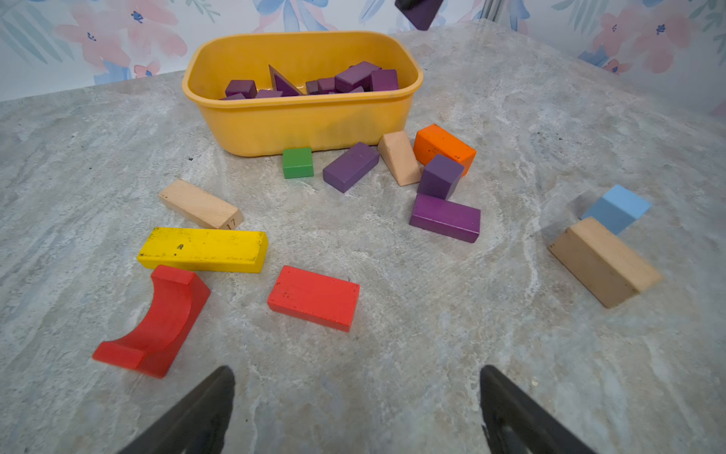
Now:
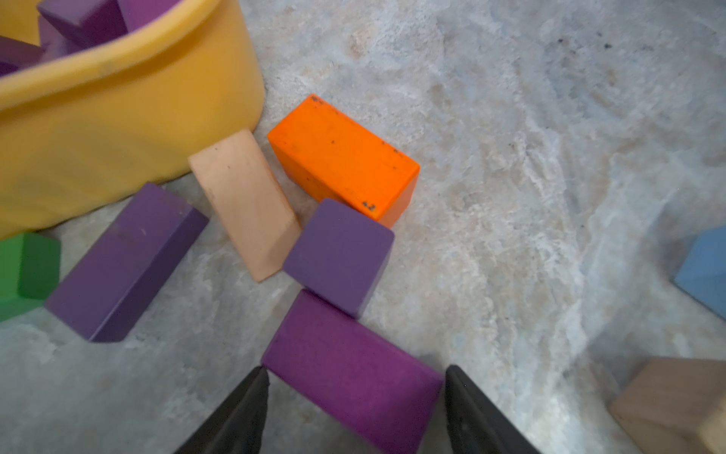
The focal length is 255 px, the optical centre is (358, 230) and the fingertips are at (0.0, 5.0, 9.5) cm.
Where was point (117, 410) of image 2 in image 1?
[344, 213]
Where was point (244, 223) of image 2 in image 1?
[400, 162]
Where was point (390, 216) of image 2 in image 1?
[465, 163]
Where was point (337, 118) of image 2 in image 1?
[444, 132]
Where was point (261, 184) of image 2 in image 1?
[408, 151]
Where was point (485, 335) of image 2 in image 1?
[498, 219]
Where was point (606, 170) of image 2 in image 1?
[555, 179]
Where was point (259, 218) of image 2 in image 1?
[406, 162]
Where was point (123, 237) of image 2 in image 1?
[353, 156]
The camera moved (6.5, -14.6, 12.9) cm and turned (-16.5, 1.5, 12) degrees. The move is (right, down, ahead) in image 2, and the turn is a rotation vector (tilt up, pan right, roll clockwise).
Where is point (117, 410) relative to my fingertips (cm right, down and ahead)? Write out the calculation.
In image 1: (344, 213)
Lens distortion: small
Without the rotation = (344, 213) rotated by (16.5, -1.5, -12) degrees = (325, 140)
Shift in y = 140 − 410 = -270 px
Pixels from centre = 140 − 230 = -90 px
Depth = (focal length × move down − pixels from centre × move ahead) / shift = (255 × (-14.6) − (-90) × 12.9) / (-270) = (-3723 − (-1161)) / (-270) = -2562 / (-270) = 9.5 cm
Right of the camera ≈ -9.0 cm
Down from the camera ≈ 6.3 cm
Offset = (right, down, depth) − fingertips = (-9.0, 6.3, 9.5) − (0.0, 5.0, 9.5) = (-9.0, 1.3, 0.0) cm
Between the fingers? no
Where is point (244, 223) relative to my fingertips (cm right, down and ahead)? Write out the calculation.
In image 1: (400, 162)
Lens distortion: small, but non-square pixels can throw off triangulation
Estimated depth ≈ 11.1 cm
Right of the camera = (x − centre x) × depth / focal length = (244 − 358) × 11.1 / 255 = -5.0 cm
Down from the camera = (y − centre y) × depth / focal length = (223 − 230) × 11.1 / 255 = -0.3 cm
Offset = (right, down, depth) − fingertips = (-5.0, -0.3, 11.1) − (0.0, 5.0, 9.5) = (-5.0, -5.3, 1.6) cm
Between the fingers? no
